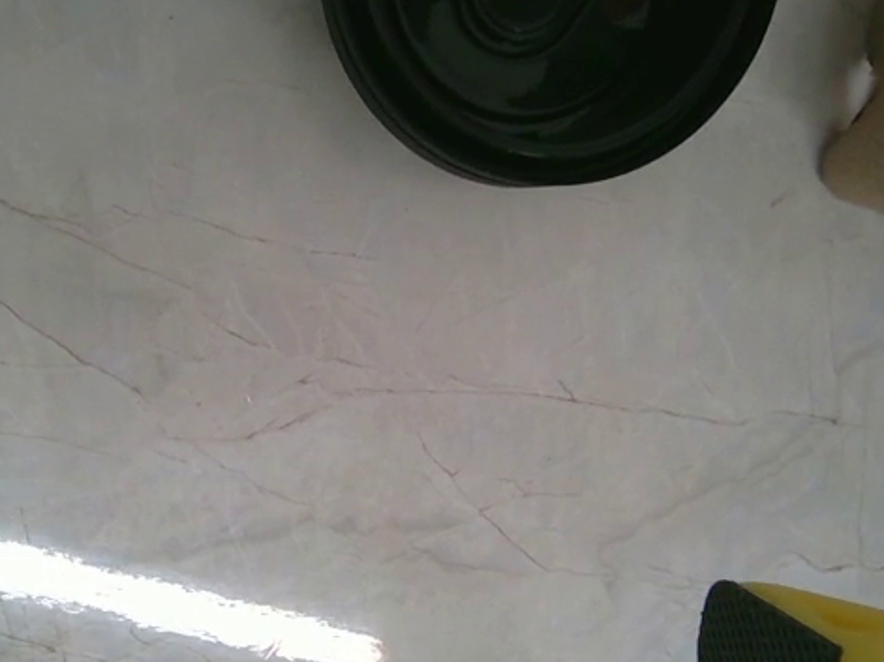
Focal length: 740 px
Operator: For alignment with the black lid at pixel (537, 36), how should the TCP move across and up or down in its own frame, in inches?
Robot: 1.7 in right, 2.5 in up
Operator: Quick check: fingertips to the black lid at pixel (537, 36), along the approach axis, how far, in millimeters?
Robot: Approximately 102 mm
